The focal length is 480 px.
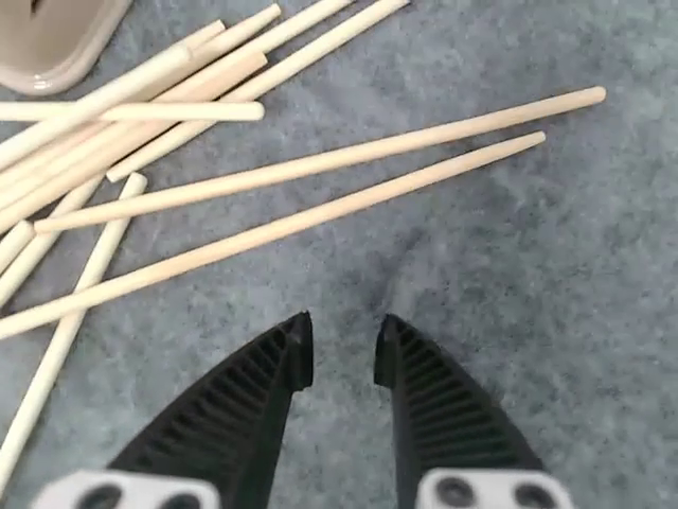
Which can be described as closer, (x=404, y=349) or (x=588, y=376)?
(x=404, y=349)

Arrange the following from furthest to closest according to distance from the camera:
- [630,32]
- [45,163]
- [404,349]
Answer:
[630,32] → [45,163] → [404,349]

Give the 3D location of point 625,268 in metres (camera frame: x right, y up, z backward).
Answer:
(0.100, -0.007, -0.165)

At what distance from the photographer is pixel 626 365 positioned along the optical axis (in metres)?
0.162

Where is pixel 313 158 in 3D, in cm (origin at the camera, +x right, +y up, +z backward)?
(-0.7, 3.0, -16.0)

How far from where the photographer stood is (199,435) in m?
0.087

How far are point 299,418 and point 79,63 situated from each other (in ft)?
0.436

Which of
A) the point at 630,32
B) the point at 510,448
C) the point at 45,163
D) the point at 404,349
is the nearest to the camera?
the point at 510,448

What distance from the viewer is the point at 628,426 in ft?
0.526

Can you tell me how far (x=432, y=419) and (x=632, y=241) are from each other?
0.117 meters

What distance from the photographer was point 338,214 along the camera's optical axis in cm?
15.9

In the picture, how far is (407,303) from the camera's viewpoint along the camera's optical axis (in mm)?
159

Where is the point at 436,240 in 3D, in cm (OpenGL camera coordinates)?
(3.5, 0.3, -16.2)

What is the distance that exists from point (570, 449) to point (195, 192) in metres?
0.148

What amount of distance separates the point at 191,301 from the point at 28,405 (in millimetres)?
56

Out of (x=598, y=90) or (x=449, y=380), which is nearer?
(x=449, y=380)

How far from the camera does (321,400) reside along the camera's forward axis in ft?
0.509

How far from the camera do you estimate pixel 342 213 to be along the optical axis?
0.160 meters

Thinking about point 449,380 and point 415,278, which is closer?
point 449,380

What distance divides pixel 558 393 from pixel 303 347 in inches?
3.72

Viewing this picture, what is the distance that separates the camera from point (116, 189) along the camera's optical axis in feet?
0.514

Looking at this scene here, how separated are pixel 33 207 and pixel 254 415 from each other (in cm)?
10.5

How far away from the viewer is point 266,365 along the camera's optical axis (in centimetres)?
11.0
